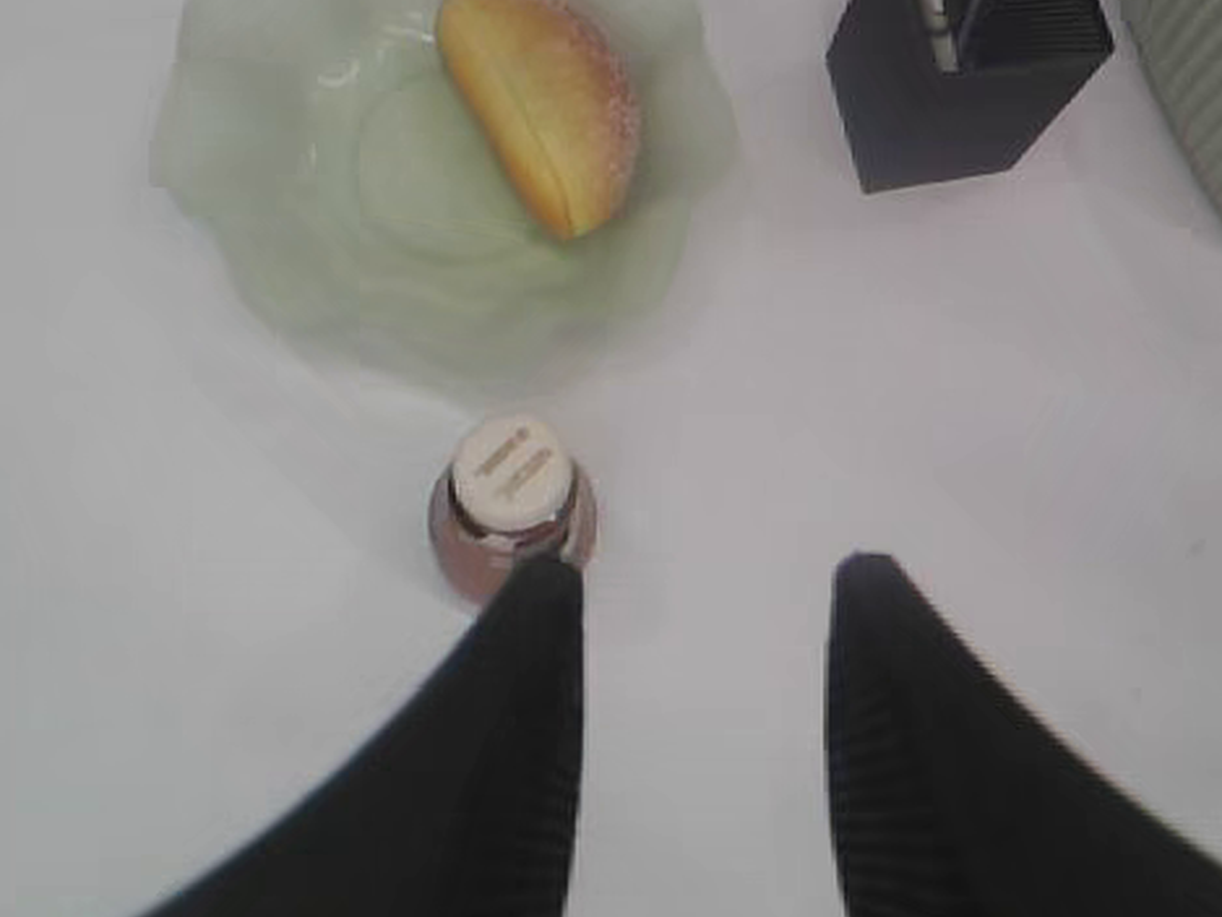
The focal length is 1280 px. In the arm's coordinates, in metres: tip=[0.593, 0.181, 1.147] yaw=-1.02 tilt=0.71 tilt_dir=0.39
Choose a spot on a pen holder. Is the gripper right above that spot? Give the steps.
Pen holder: at (923, 126)
Where the gripper would land: (555, 724)
Gap right in the picture ≈ 0.131 m
Gap up in the picture ≈ 0.223 m
Picture right, in the arm's axes = (cos(yaw), sin(yaw)) = (cos(-1.02), sin(-1.02)) = (0.523, -0.852)
Picture up, in the arm's axes = (-sin(yaw), cos(yaw)) = (0.852, 0.523)
Move = gap right × picture right + gap up × picture up = 0.131 × (0.523, -0.852) + 0.223 × (0.852, 0.523) = (0.259, 0.005) m
New position = tip + move = (0.593, 0.181) + (0.259, 0.005) = (0.852, 0.186) m
Length of the move = √(0.259² + 0.005²) = 0.259 m
Lined up (within 0.02 m)? 0.259 ≥ 0.02, so no
